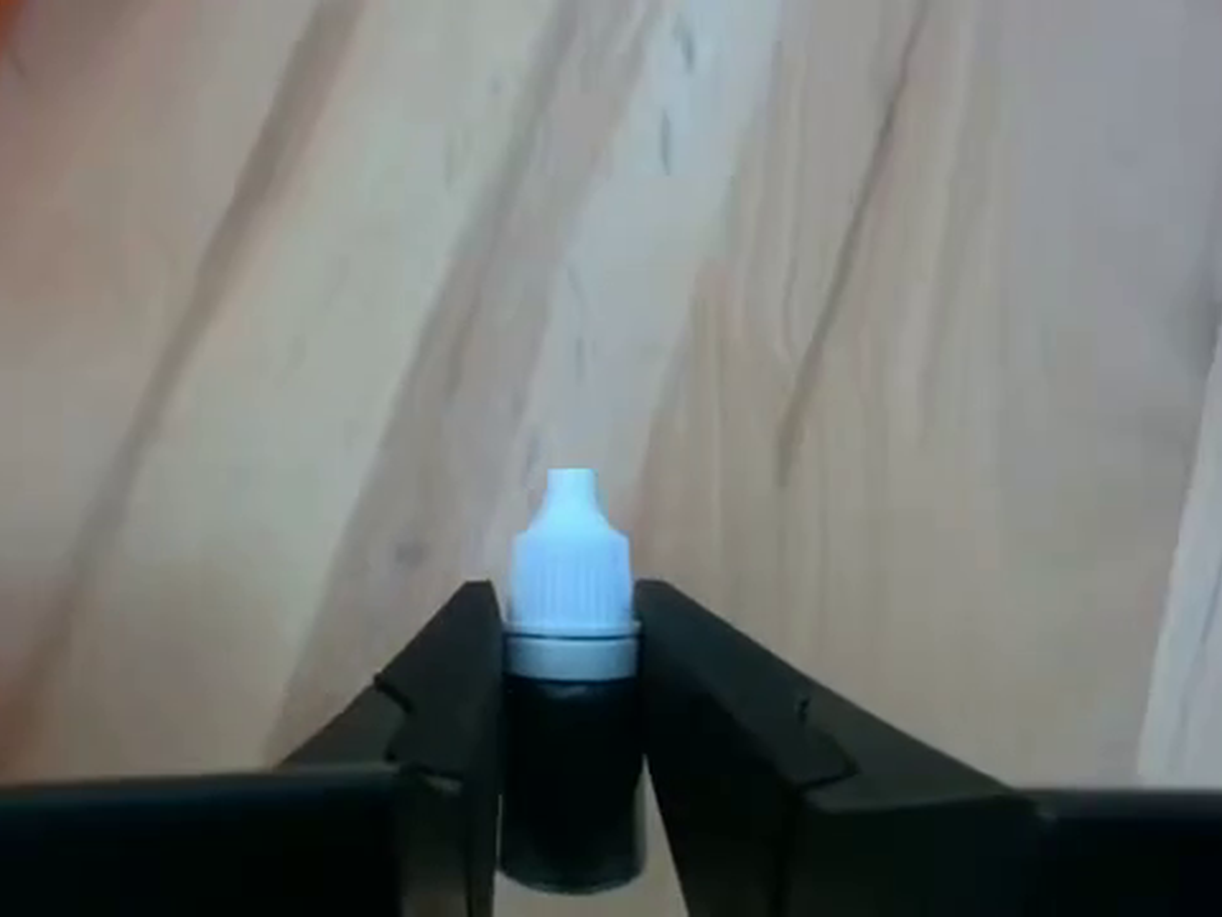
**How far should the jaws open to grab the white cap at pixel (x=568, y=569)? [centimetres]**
Around 1.3 cm.

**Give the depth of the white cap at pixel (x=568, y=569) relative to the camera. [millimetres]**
Around 93 mm.

